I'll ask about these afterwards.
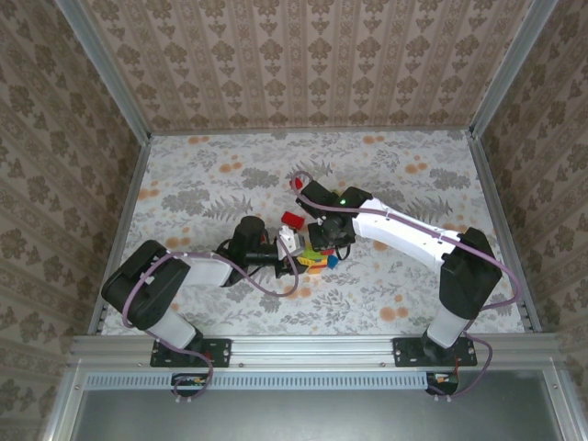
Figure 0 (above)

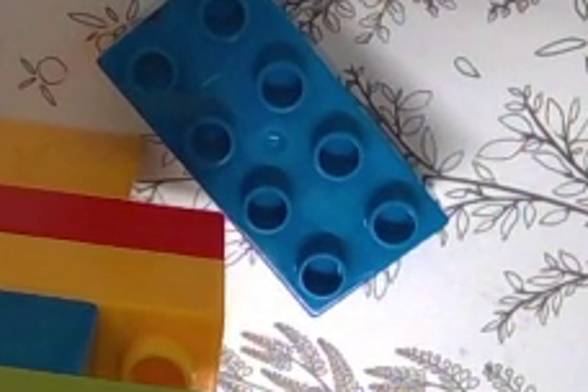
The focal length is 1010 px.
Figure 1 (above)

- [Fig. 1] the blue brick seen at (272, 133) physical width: 31 mm
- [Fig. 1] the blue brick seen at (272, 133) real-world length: 63 mm
